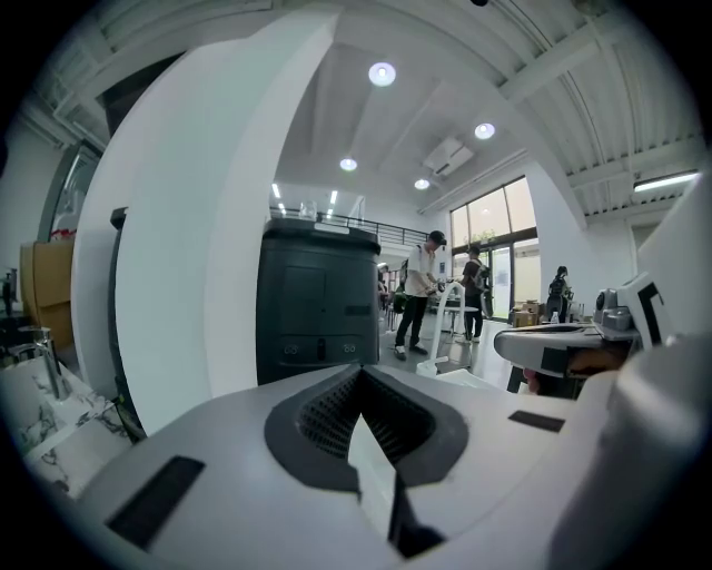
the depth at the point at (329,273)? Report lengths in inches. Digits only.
24.8
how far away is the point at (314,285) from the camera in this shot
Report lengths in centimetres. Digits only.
60.8
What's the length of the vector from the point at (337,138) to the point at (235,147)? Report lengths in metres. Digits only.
5.415
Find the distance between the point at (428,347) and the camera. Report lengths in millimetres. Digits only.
2316
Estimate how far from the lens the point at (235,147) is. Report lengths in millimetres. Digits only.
182
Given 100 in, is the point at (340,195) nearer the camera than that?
Nope
